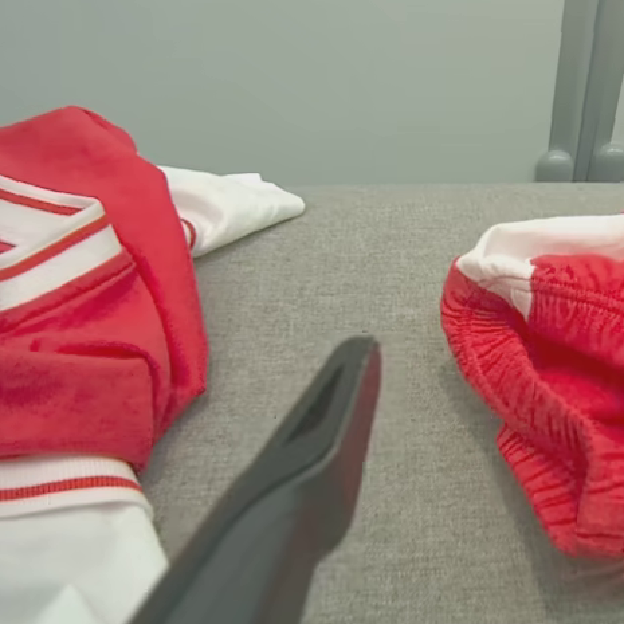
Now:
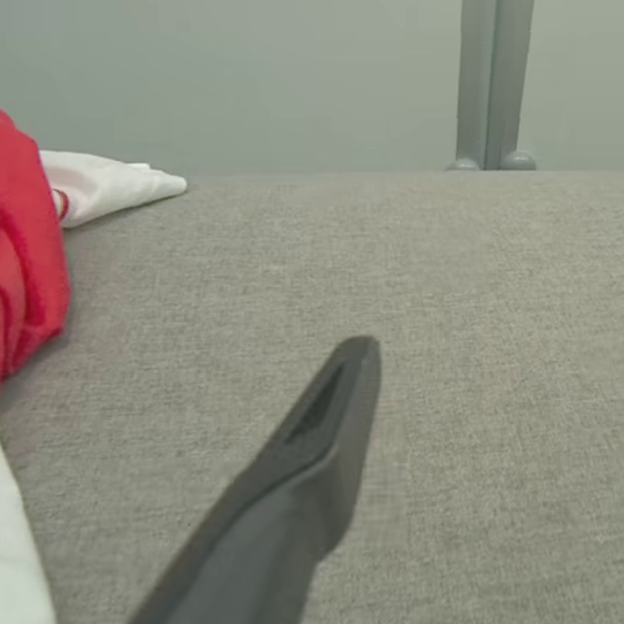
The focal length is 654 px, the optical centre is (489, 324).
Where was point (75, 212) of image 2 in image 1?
[202, 242]
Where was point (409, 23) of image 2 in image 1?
[509, 11]
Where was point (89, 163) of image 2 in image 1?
[211, 184]
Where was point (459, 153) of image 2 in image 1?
[552, 145]
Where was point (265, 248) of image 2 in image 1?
[395, 288]
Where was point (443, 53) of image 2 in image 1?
[542, 42]
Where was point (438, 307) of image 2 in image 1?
hidden
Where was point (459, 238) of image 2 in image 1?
hidden
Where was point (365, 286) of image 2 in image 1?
hidden
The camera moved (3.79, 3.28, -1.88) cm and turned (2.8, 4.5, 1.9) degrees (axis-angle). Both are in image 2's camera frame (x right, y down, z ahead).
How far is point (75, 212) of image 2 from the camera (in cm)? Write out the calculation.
In image 1: (202, 242)
Lens distortion: too large to triangulate
Estimated depth ~ 28.6 cm
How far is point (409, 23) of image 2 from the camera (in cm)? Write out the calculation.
In image 1: (509, 11)
Lens distortion: small
Without the rotation = (509, 11) rotated by (-2.8, -4.5, -1.9) degrees = (448, 49)
Parallax in x = 448 - 409 = 39 px
Pixels from centre = 448 - 489 = -41 px
Depth = (focal length * move right - pixels from centre * move ahead) / parallax = (654 * 3.79 - (-41) * (-1.88)) / 39 = (2478.66 - 77.08) / 39 = 2401.58 / 39 = 61.6 cm
